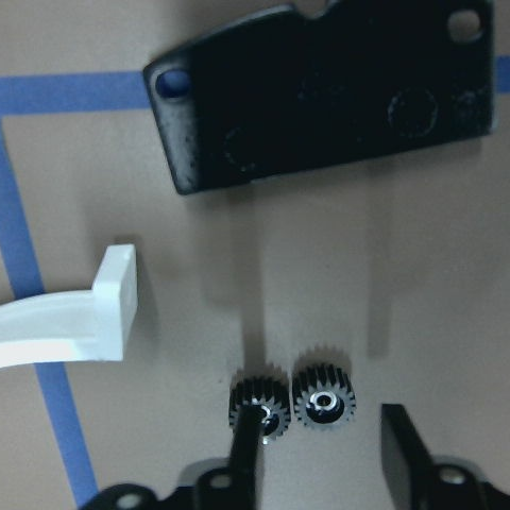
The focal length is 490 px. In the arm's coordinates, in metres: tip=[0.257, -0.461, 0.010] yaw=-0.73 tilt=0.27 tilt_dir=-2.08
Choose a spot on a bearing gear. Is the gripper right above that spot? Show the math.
Bearing gear: at (324, 398)
Where the gripper would land: (316, 404)
Offset right in the picture ≈ 0.003 m
Offset up in the picture ≈ 0.000 m
Picture right, in the arm's axes = (cos(yaw), sin(yaw)) = (cos(-0.73), sin(-0.73)) = (0.745, -0.667)
Picture up, in the arm's axes = (-sin(yaw), cos(yaw)) = (0.667, 0.745)
Move = offset right · picture right + offset up · picture up = 0.003 · (0.745, -0.667) + 0.000 · (0.667, 0.745) = (0.002, -0.002) m
Target = tip + move = (0.257, -0.461) + (0.002, -0.002) = (0.259, -0.463) m
Distance to move = √(0.002² + (-0.002)²) = 0.003 m
Lined up (within 0.02 m)? 0.003 < 0.02, so yes
